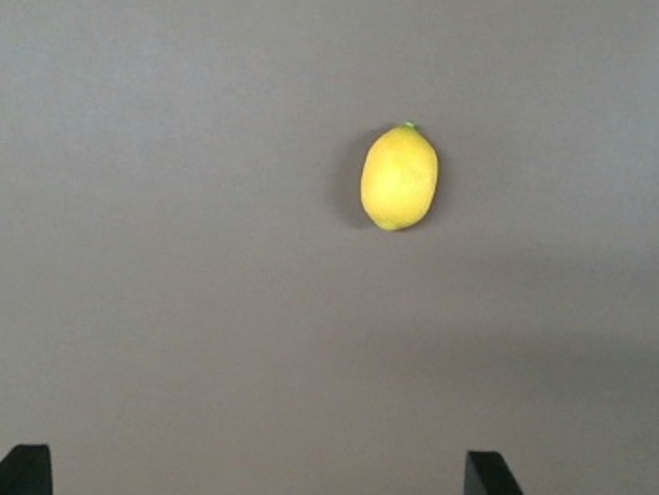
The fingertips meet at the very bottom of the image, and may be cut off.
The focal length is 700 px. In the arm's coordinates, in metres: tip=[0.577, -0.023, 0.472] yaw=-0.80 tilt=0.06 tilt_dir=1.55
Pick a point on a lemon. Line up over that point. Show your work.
Lemon: pixel (399, 172)
Spot straight below the gripper: (314, 265)
Error right in the picture ≈ 0.072 m
Error up in the picture ≈ 0.080 m
Picture right, in the arm's axes = (cos(yaw), sin(yaw)) = (cos(-0.80), sin(-0.80)) = (0.697, -0.717)
Picture up, in the arm's axes = (-sin(yaw), cos(yaw)) = (0.717, 0.697)
Move = error right * picture right + error up * picture up = 0.072 * (0.697, -0.717) + 0.080 * (0.717, 0.697) = (0.108, 0.004) m
Target = tip + move = (0.577, -0.023) + (0.108, 0.004) = (0.685, -0.019) m
Distance to move = sqrt(0.108^2 + 0.004^2) = 0.108 m
Lined up before moving (within 0.02 m)? 0.108 >= 0.02, so no
